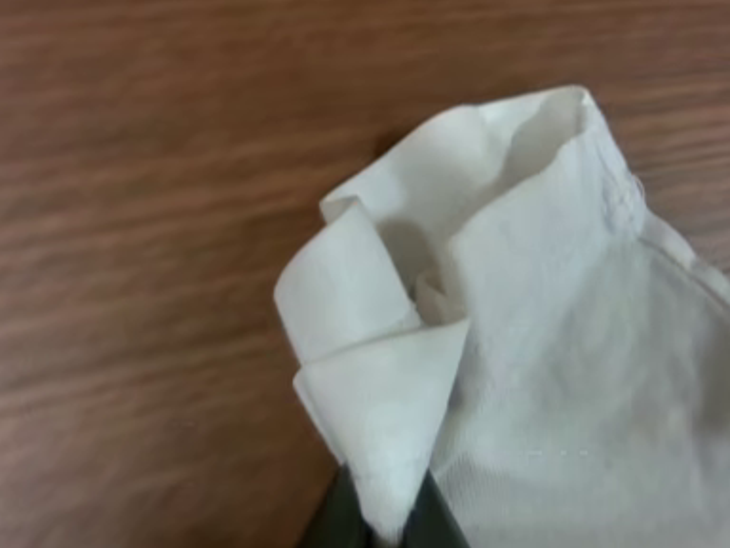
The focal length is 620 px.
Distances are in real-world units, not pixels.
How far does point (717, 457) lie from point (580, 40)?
0.086 metres

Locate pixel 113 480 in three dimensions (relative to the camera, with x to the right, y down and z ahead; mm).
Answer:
(-39, 32, 96)

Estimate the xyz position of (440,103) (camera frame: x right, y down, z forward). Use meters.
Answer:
(0.014, -0.031, 0.114)

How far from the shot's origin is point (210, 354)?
101mm

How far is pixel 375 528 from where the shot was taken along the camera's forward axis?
8.0 cm

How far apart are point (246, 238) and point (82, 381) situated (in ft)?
0.110

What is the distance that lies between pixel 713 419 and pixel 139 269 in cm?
10.9

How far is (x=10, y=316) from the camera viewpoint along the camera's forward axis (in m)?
0.096

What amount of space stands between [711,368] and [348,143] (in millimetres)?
82

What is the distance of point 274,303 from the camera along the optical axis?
0.104m

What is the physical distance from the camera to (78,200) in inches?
3.92

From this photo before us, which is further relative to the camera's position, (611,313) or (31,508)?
(611,313)

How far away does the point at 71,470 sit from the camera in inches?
3.75

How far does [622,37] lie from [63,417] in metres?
0.124

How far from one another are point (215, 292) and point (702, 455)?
9.6cm

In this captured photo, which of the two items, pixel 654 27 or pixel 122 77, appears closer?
pixel 122 77

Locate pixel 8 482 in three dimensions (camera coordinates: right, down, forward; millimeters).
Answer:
(-53, 31, 93)

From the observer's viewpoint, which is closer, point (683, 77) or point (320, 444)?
point (320, 444)

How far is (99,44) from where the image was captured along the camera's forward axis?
0.337 ft

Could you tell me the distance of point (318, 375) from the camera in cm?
9.9

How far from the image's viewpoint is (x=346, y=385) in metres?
0.095
